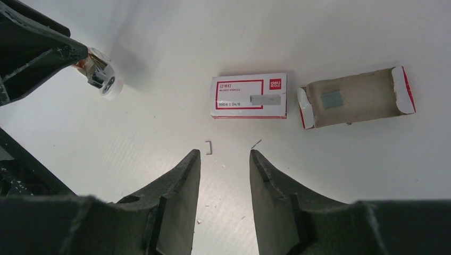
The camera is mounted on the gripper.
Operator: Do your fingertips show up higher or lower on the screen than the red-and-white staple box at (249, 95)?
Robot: In the photo, the fingertips appear lower than the red-and-white staple box at (249, 95).
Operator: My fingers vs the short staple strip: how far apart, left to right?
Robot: It's 0.09 meters right.
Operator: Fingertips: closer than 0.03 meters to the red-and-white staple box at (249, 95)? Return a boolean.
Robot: false
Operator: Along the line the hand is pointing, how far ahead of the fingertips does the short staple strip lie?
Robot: That'd be 0.06 meters.
